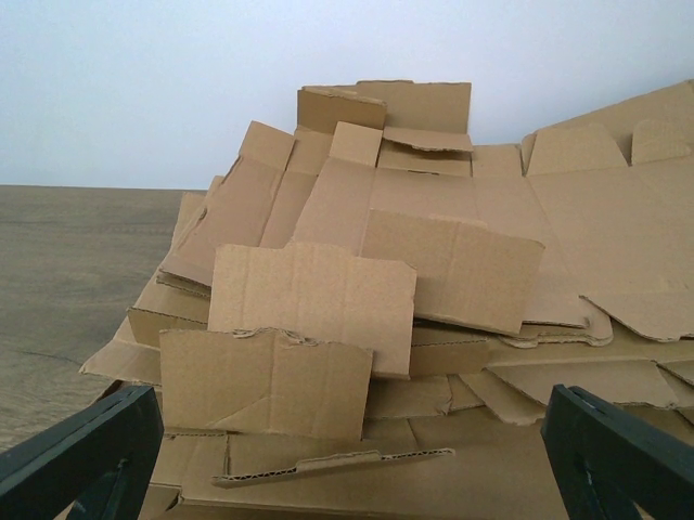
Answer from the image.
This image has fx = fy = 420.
shallower of point [309, 371] and point [583, 447]	Point [583, 447].
shallower of point [124, 82] and point [278, 453]	Point [278, 453].
shallower of point [395, 239] and point [569, 165]	Point [395, 239].
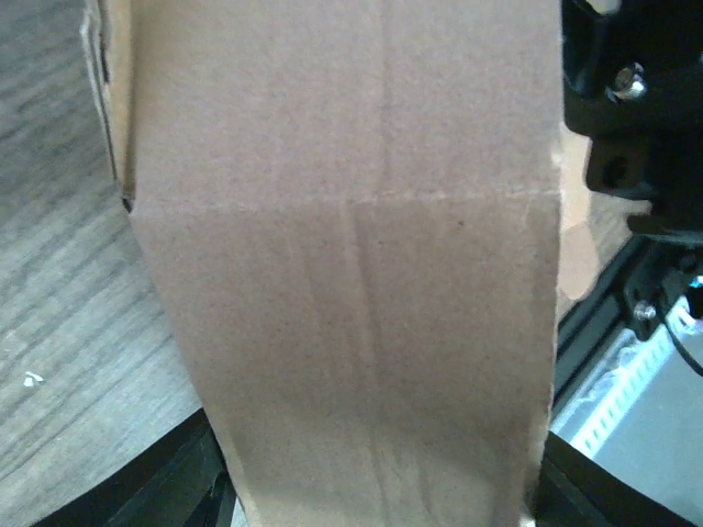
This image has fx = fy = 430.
shallower of point [615, 447] and point [138, 265]	Point [138, 265].
shallower of point [56, 374] and point [205, 55]	Point [205, 55].
shallower of point [460, 321] and point [634, 453]	Point [460, 321].
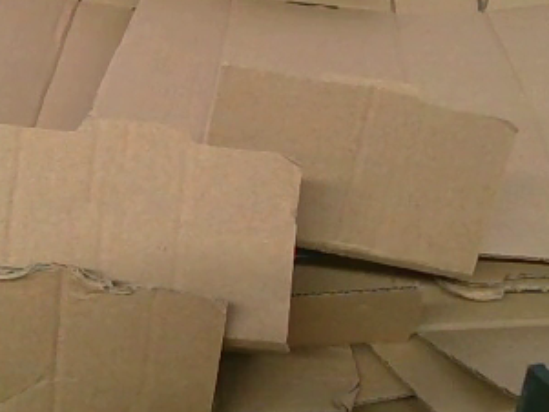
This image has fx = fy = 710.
shallower of point [367, 203] and point [17, 312]	Point [17, 312].
shallower of point [489, 123] and point [258, 237]	Point [258, 237].
shallower of point [515, 234] and point [50, 358]	Point [50, 358].
